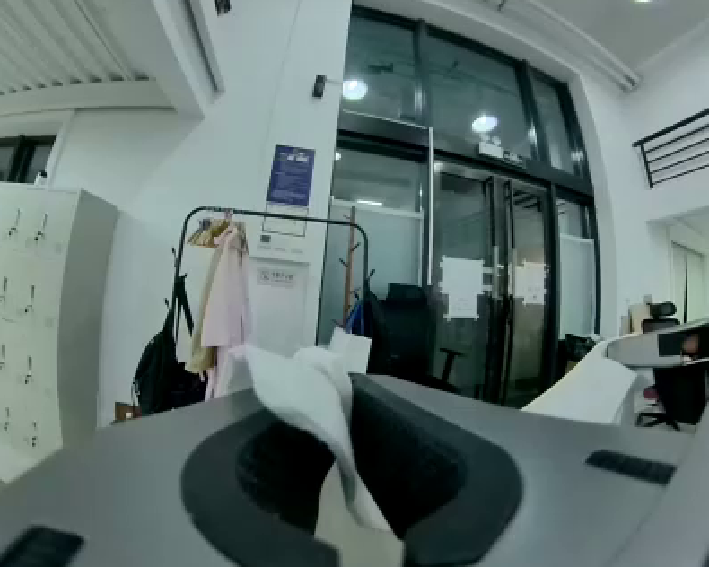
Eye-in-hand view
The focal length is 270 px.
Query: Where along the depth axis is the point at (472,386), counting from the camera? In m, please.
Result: 2.518 m
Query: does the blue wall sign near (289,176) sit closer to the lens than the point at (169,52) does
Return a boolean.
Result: false
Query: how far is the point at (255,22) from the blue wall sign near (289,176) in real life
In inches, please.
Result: 66.8 in
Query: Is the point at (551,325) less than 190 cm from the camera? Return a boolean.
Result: false
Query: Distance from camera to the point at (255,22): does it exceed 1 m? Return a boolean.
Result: true
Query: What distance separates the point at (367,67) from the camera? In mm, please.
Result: 2453 mm
